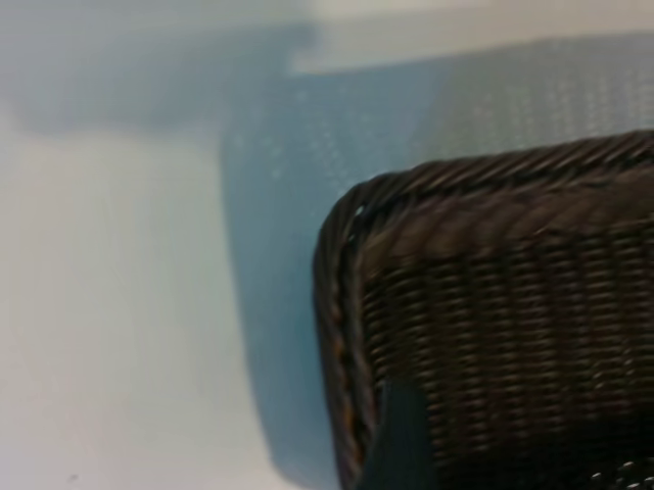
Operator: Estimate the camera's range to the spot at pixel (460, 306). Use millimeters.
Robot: 277 millimeters
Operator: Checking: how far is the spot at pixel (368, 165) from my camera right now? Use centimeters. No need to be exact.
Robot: 28 centimeters
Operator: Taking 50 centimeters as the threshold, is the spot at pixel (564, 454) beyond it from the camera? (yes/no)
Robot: No
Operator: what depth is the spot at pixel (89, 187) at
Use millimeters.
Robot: 258 millimeters
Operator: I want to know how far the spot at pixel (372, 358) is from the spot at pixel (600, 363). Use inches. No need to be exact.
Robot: 5 inches
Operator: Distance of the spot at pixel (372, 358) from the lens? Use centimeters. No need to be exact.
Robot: 27 centimeters
